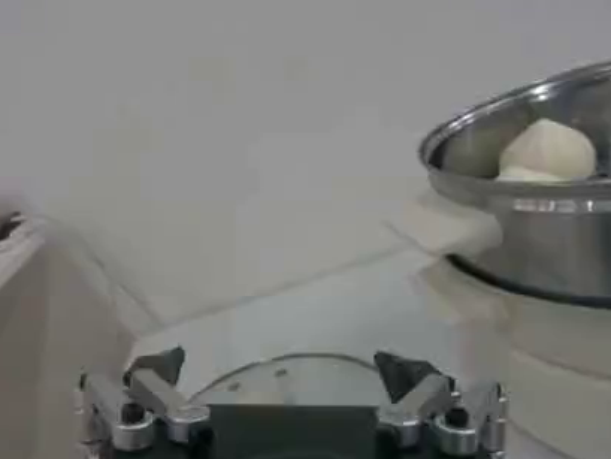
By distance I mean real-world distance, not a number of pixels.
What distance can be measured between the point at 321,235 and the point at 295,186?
8.3 centimetres

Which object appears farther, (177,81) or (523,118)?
(177,81)

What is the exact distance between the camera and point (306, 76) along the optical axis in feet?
2.14

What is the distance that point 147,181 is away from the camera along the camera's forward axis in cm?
67.4

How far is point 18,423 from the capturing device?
757mm

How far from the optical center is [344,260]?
0.73m

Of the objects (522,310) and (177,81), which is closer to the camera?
(522,310)

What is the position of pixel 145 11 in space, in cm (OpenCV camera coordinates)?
(-20.3, -27.6, 61.2)

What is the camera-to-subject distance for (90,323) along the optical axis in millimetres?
725

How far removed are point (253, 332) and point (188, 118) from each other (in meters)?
0.30

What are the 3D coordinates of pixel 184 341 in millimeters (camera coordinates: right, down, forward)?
(-173, 159, 685)

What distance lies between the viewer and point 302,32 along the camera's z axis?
636mm

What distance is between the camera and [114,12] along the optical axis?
60.9 cm

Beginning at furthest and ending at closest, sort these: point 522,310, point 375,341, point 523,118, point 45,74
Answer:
1. point 45,74
2. point 375,341
3. point 523,118
4. point 522,310

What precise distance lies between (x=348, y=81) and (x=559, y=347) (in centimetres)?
44.4

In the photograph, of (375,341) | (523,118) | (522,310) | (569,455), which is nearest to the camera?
(522,310)

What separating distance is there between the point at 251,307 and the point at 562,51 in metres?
0.54

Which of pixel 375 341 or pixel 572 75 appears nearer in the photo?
pixel 572 75

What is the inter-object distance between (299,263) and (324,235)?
0.06 meters

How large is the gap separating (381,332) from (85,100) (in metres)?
0.48

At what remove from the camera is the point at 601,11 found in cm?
66.2

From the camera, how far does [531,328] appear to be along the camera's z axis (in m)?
0.33

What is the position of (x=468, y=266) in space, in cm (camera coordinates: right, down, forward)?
(11.4, 2.7, 35.9)
